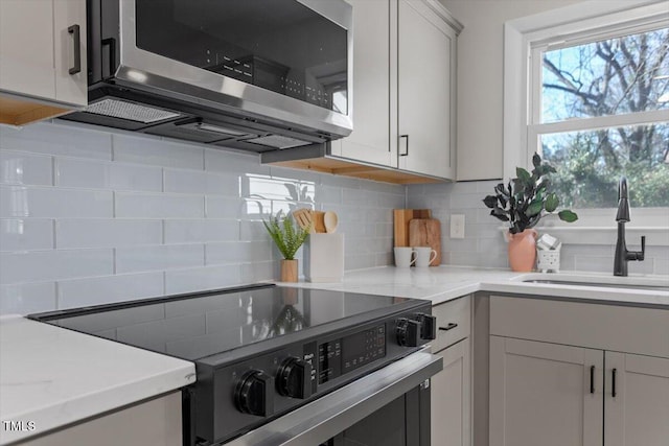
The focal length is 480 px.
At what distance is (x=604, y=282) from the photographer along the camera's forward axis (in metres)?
2.07

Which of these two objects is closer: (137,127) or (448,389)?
(137,127)

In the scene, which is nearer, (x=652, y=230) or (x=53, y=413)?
(x=53, y=413)

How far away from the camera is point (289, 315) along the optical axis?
1.14 m

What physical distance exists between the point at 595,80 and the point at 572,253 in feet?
2.79

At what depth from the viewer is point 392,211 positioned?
2600 millimetres

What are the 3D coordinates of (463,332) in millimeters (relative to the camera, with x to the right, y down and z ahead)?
(488, 415, 1806)

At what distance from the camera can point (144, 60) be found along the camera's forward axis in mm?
974

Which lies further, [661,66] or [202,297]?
[661,66]

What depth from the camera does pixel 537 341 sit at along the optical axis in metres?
1.75

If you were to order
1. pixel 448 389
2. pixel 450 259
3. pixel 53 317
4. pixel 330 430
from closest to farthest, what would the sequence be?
pixel 330 430
pixel 53 317
pixel 448 389
pixel 450 259

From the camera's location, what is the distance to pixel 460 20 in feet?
8.58

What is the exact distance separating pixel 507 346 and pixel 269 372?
126cm

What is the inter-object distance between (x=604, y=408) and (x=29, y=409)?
171 centimetres

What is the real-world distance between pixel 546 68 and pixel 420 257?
3.85 feet

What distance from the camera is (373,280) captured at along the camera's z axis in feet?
6.15

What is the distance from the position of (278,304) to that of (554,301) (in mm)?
1032

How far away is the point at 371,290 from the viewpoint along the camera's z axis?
1.58m

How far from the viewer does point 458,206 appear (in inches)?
102

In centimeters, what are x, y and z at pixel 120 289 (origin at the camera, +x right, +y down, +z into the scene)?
(-59, 18, 131)

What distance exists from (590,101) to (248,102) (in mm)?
1874

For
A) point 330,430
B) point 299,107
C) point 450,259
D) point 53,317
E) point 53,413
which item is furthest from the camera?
point 450,259

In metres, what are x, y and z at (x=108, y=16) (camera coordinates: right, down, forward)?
(-0.45, -0.41, 0.94)
